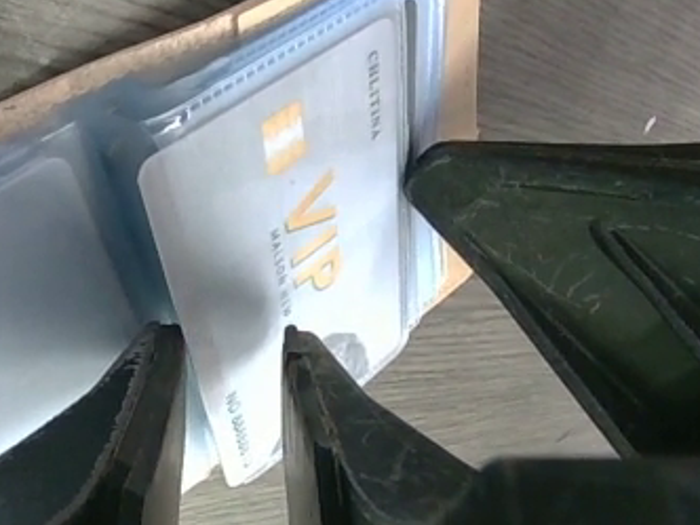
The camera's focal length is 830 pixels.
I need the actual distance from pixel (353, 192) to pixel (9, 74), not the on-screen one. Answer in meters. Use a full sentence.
A straight line from pixel (353, 192) to pixel (9, 74) would be 0.068 m long.
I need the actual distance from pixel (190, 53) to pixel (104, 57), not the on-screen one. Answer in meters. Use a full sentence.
A straight line from pixel (190, 53) to pixel (104, 57) would be 0.014 m long.
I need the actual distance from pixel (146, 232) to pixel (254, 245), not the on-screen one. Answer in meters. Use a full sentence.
A straight line from pixel (146, 232) to pixel (254, 245) would be 0.022 m long.
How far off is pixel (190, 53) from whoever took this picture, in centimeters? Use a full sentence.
The distance between the lens and pixel (190, 53) is 12.8 cm.
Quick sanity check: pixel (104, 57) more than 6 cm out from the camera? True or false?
True
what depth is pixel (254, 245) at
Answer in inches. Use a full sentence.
Relative to the camera, pixel (254, 245) sits at a depth of 5.7 in.
